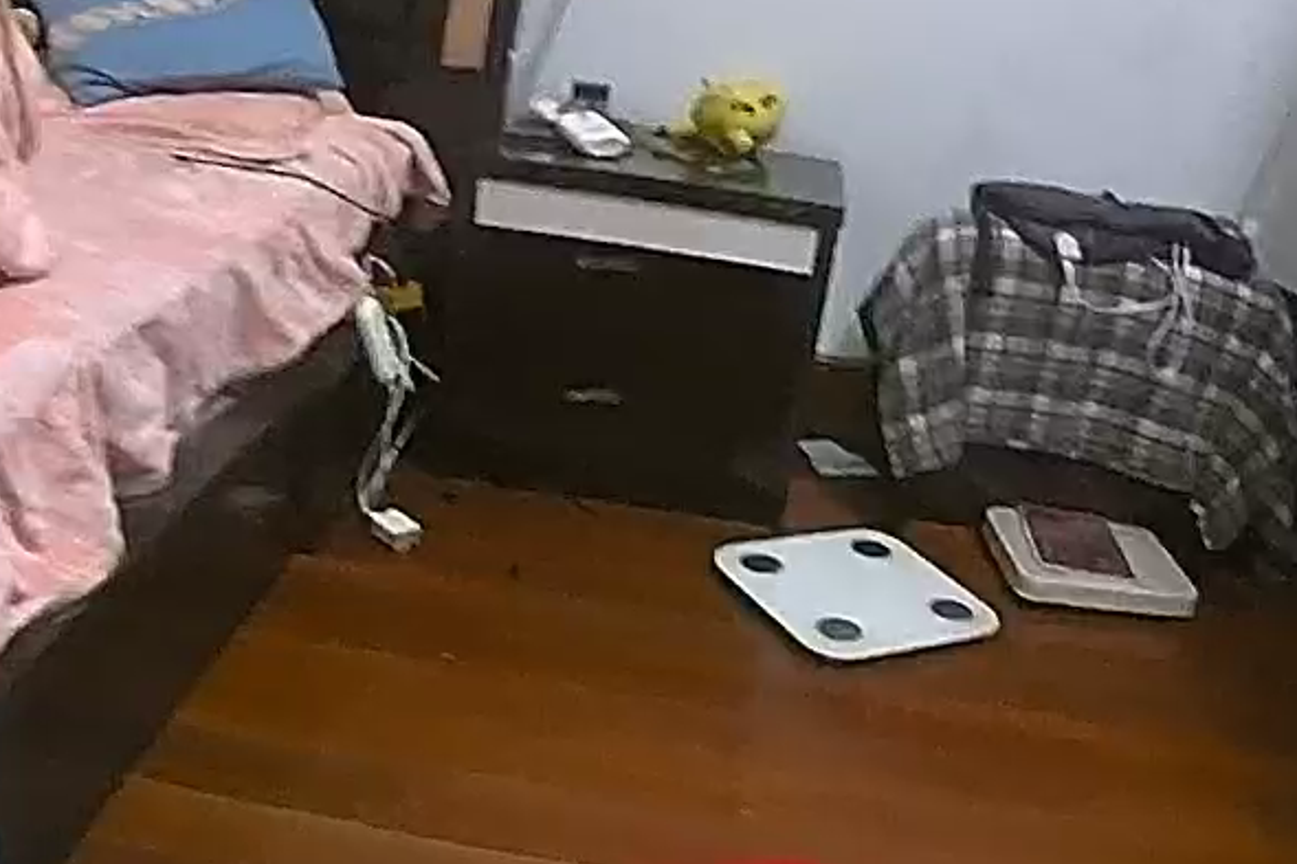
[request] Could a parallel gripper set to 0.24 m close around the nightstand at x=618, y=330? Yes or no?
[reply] No.
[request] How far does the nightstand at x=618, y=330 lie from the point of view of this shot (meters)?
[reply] 1.76 m.
